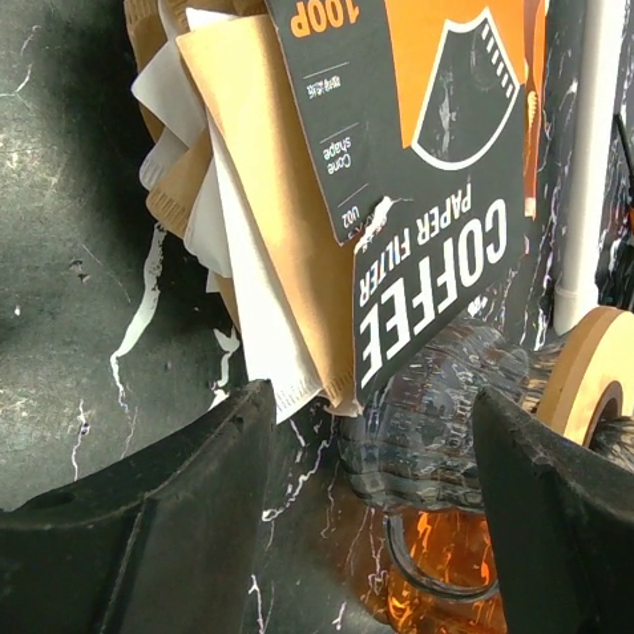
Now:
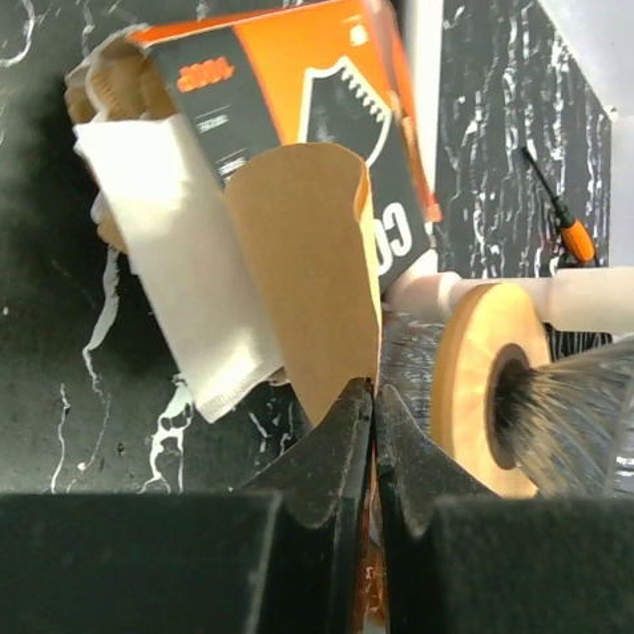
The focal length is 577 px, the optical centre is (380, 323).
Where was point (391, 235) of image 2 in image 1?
[488, 239]
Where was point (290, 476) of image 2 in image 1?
on the gripper
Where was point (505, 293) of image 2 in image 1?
[616, 337]
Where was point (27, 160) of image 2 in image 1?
[60, 107]
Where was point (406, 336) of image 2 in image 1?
[486, 361]
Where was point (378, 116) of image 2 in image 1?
[507, 89]
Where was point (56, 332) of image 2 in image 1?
[79, 336]
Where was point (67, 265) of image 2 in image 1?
[100, 250]
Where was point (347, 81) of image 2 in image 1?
[486, 40]
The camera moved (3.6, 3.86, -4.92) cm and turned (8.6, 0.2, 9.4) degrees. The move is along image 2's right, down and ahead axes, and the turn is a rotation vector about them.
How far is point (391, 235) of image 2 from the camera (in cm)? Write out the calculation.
Same point in image 1: (488, 239)
Lens distortion: small
Corrected for the turn = (488, 239) rotated by (-8.6, -0.2, -9.4) degrees = (477, 310)
Disparity in x = 477 − 391 = 86 px
Pixels from centre = 477 − 380 = 97 px
Depth = (focal length × move right − pixels from centre × move ahead) ÷ disparity = (577 × 3.6 − 97 × (-4.92)) ÷ 86 = (2077.2 − (-477.24)) ÷ 86 = 2554.44 ÷ 86 = 29.7 cm
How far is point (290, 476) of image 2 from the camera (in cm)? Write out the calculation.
Same point in image 1: it moves with the camera, so can't triangulate
Depth ≈ 8.6 cm
